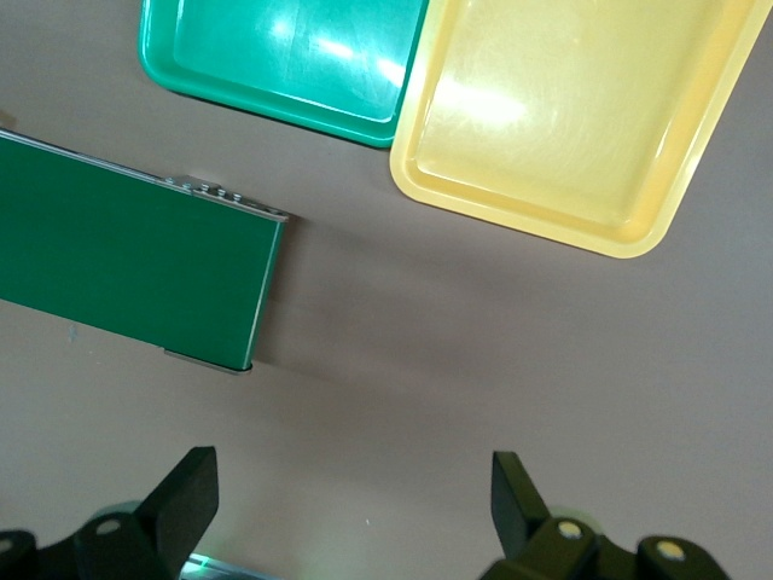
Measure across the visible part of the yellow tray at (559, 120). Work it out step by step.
Real size ≈ 26.5 cm
Edge pixels: (416, 55), (710, 133)
Size in the image = sqrt((710 - 416)^2 + (133 - 55)^2) = 304 px
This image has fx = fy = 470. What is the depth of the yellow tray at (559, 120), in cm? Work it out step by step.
Depth = focal length * real size / size in the image = 470 * 26.5 / 304 = 41.0 cm
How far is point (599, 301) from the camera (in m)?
0.479
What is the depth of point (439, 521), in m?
0.572
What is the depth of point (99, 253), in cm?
41.6
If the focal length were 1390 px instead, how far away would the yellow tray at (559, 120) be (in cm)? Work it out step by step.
Depth = focal length * real size / size in the image = 1390 * 26.5 / 304 = 121.2 cm
